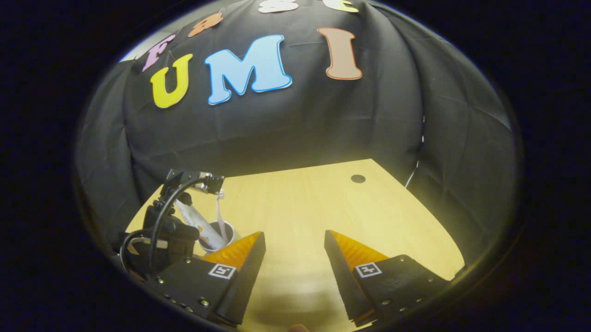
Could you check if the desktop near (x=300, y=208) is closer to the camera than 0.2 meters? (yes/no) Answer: No
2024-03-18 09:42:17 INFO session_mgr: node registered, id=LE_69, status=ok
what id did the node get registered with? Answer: the node was registered with the id LE_69.
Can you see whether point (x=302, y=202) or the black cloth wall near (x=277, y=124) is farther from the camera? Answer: Probably the black cloth wall near (x=277, y=124).
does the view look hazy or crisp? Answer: a bit hazy and soft
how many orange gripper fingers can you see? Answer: there are two orange gripper fingers.
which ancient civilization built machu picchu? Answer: machu picchu was built by the inca in the 15th century.
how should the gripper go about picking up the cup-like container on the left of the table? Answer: close gently around its sides and keep it upright, watching out for the black device and cable right next to it.
